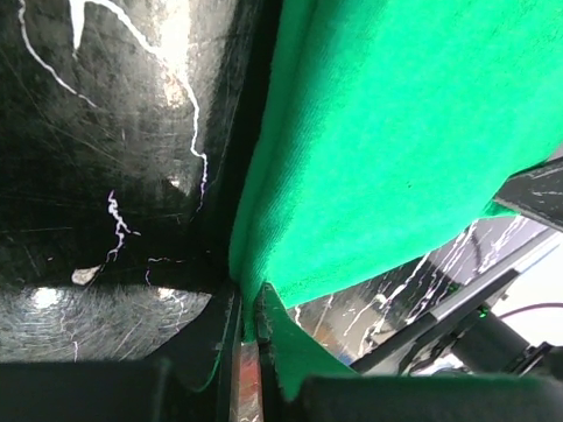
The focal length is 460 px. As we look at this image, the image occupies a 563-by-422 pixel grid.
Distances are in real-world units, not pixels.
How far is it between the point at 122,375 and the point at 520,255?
56.4 centimetres

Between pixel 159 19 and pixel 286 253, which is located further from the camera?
pixel 286 253

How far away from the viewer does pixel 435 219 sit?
8.45 inches

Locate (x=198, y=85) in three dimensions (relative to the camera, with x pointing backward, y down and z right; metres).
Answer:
(-0.093, -0.026, -0.017)

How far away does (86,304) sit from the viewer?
11.0cm

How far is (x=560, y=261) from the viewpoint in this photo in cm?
72.5

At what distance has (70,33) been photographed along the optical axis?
71mm

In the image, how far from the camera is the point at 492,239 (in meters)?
0.371

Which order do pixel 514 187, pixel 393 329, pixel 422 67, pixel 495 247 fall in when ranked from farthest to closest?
pixel 495 247 > pixel 393 329 > pixel 514 187 > pixel 422 67

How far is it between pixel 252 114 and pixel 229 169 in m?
0.015

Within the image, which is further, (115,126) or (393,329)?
(393,329)

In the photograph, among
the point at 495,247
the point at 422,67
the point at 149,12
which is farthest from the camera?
the point at 495,247

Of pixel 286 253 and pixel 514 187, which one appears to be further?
pixel 514 187

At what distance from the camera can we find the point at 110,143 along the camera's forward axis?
8.7 centimetres

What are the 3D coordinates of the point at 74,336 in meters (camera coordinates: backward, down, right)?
(-0.114, 0.033, -0.054)

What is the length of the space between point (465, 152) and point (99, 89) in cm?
15.3

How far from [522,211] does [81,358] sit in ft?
0.784

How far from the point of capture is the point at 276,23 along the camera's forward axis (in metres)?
0.097

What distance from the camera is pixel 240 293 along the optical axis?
13.7 centimetres

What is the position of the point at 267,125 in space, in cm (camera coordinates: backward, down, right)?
(-11.0, -2.0, -0.3)

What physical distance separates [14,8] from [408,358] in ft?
1.444

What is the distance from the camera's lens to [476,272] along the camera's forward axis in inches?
16.39
